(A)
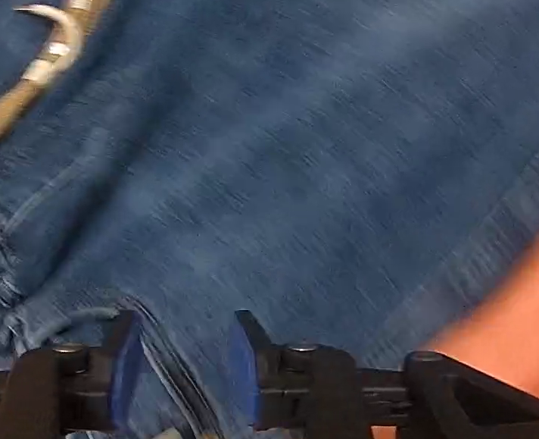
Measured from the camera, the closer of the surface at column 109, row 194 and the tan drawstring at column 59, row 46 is the surface at column 109, row 194.
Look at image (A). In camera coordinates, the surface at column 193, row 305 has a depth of 23.0 centimetres.
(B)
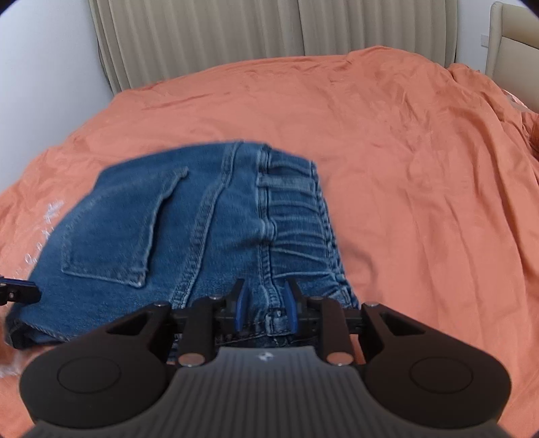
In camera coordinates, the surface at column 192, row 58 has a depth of 133.2 centimetres.
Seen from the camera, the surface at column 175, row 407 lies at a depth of 4.0 centimetres.
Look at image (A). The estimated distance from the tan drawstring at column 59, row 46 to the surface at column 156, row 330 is 20.2 centimetres.
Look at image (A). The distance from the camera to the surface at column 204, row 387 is 22.1 centimetres.
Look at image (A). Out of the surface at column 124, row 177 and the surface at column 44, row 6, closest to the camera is the surface at column 124, row 177.
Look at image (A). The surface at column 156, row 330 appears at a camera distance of 23.0 centimetres.
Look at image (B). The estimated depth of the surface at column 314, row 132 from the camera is 38.0 centimetres.
